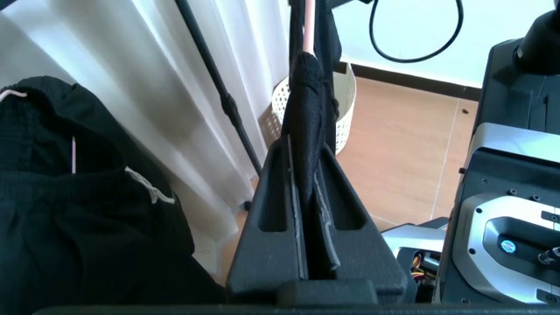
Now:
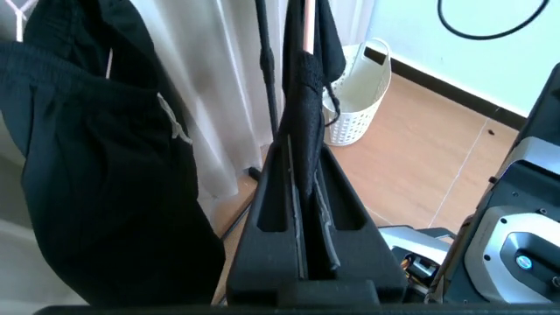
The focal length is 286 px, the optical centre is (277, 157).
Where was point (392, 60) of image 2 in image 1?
[353, 66]
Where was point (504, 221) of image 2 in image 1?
[479, 211]
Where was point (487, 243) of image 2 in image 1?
[469, 237]
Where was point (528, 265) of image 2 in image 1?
[513, 248]
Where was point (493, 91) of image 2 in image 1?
[456, 73]
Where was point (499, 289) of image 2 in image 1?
[489, 280]
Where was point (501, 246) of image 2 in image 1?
[482, 236]
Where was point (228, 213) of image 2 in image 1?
[232, 250]
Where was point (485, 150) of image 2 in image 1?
[464, 130]
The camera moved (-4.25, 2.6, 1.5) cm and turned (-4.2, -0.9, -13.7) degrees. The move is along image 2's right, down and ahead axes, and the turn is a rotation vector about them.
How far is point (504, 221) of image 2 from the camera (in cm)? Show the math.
Same point in image 1: (479, 211)
Lens distortion: small
Without the rotation = (479, 211) rotated by (4.2, 0.9, 13.7) degrees = (466, 237)
Disparity in x = 466 - 504 = -38 px
Pixels from centre = 466 - 277 = 189 px
Depth = (focal length × move right - pixels from centre × move ahead) / disparity = (286 × (-4.25) - 189 × 1.5) / (-38) = (-1215.5 - 283.5) / (-38) = -1499 / (-38) = 39.4 cm
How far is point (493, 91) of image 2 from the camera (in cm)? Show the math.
Same point in image 1: (456, 73)
Lens distortion: small
Without the rotation = (456, 73) rotated by (4.2, 0.9, 13.7) degrees = (484, 96)
Disparity in x = 484 - 493 = -9 px, too small to triangulate
Estimated depth ≈ 144.0 cm
